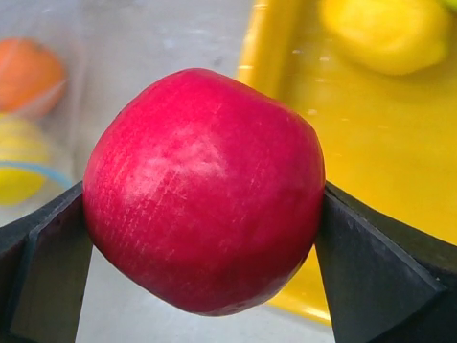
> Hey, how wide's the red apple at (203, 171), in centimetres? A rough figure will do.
7 centimetres
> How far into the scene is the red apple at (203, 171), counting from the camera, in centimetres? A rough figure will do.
10 centimetres
